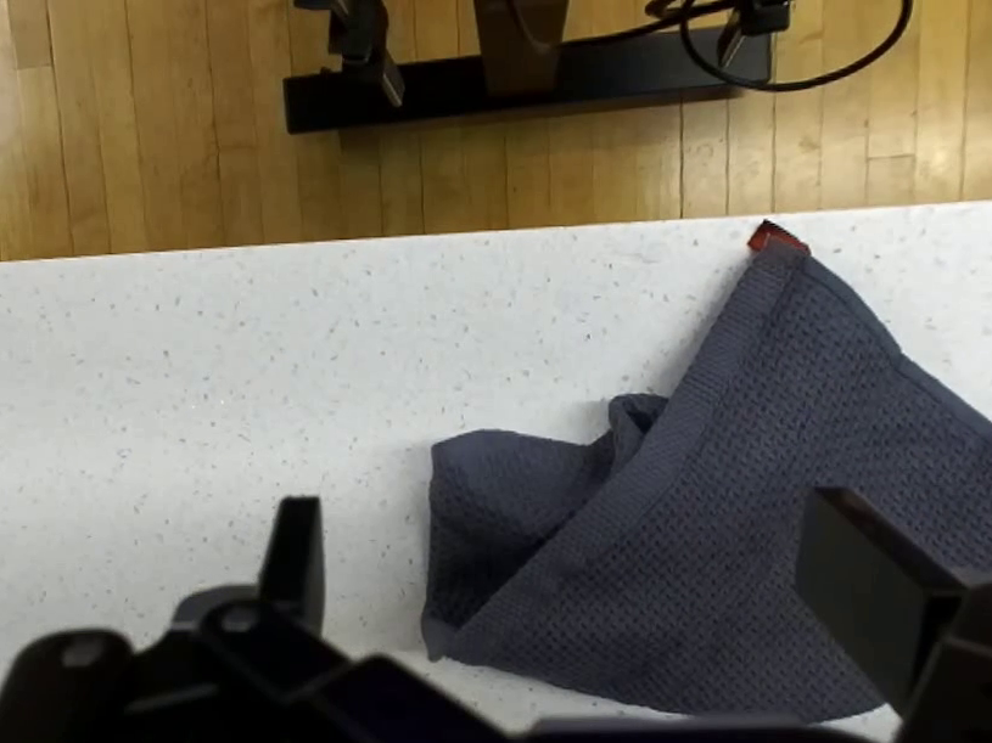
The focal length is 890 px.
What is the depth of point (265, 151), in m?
1.36
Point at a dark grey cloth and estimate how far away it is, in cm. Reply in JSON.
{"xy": [611, 542], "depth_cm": 35.5}
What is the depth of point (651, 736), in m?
0.10
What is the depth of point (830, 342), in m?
0.37
